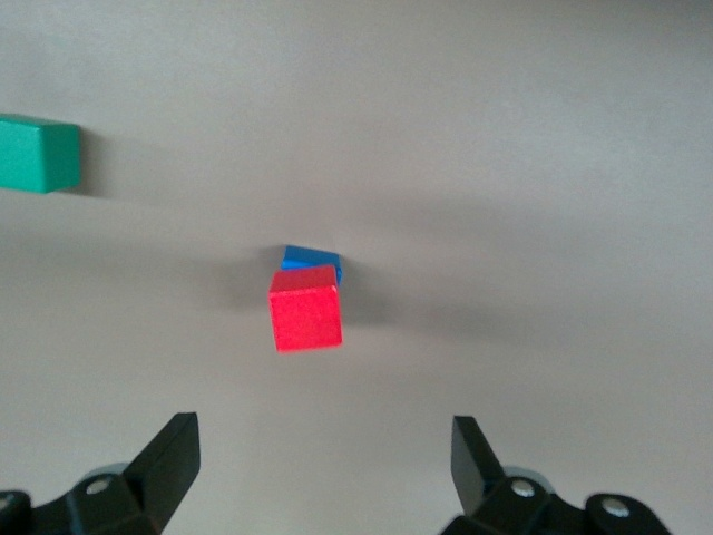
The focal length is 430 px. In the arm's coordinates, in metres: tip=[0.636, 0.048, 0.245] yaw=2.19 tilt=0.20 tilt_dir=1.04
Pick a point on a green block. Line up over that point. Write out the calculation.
Green block: pixel (38, 147)
Where the gripper would land: (323, 279)
Gap right in the picture ≈ -0.200 m
Gap up in the picture ≈ 0.101 m
Picture right, in the arm's axes = (cos(yaw), sin(yaw)) = (cos(2.19), sin(2.19)) = (-0.580, 0.814)
Picture up, in the arm's axes = (-sin(yaw), cos(yaw)) = (-0.814, -0.580)
Move = gap right × picture right + gap up × picture up = -0.200 × (-0.580, 0.814) + 0.101 × (-0.814, -0.580) = (0.034, -0.221) m
Target = tip + move = (0.636, 0.048) + (0.034, -0.221) = (0.670, -0.173) m
Length of the move = √(0.034² + (-0.221)²) = 0.224 m
Lined up already (within 0.02 m)? 0.224 ≥ 0.02, so no
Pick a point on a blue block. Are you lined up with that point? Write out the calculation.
Blue block: pixel (298, 256)
Where the gripper would land: (323, 279)
Gap right in the picture ≈ -0.022 m
Gap up in the picture ≈ 0.004 m
Picture right, in the arm's axes = (cos(yaw), sin(yaw)) = (cos(2.19), sin(2.19)) = (-0.580, 0.814)
Picture up, in the arm's axes = (-sin(yaw), cos(yaw)) = (-0.814, -0.580)
Move = gap right × picture right + gap up × picture up = -0.022 × (-0.580, 0.814) + 0.004 × (-0.814, -0.580) = (0.010, -0.020) m
Target = tip + move = (0.636, 0.048) + (0.010, -0.020) = (0.646, 0.028) m
Length of the move = √(0.010² + (-0.020)²) = 0.022 m
Lined up (within 0.02 m)? 0.022 ≥ 0.02, so no
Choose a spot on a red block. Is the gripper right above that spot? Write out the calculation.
Red block: pixel (303, 295)
Where the gripper would land: (323, 279)
Gap right in the picture ≈ -0.015 m
Gap up in the picture ≈ -0.008 m
Picture right, in the arm's axes = (cos(yaw), sin(yaw)) = (cos(2.19), sin(2.19)) = (-0.580, 0.814)
Picture up, in the arm's axes = (-sin(yaw), cos(yaw)) = (-0.814, -0.580)
Move = gap right × picture right + gap up × picture up = -0.015 × (-0.580, 0.814) + (-0.008) × (-0.814, -0.580) = (0.015, -0.008) m
Target = tip + move = (0.636, 0.048) + (0.015, -0.008) = (0.651, 0.040) m
Length of the move = √(0.015² + (-0.008)²) = 0.017 m
Lined up (within 0.02 m)? 0.017 < 0.02, so yes
